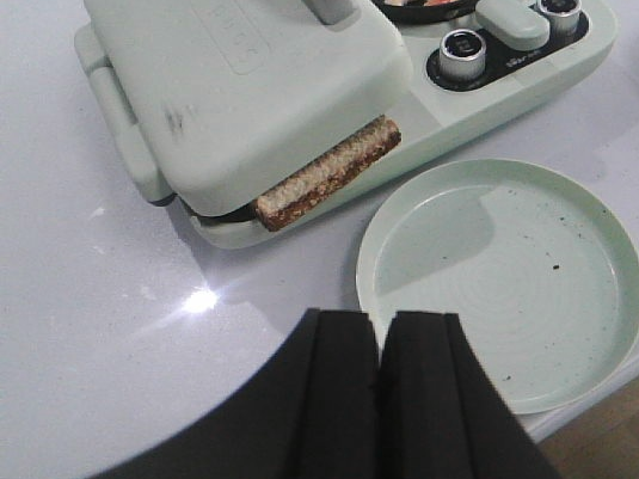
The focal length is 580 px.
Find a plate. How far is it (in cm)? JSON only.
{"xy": [503, 244], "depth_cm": 41.2}
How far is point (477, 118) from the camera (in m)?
0.41
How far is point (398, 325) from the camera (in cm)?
10.9
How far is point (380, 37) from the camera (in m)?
0.34
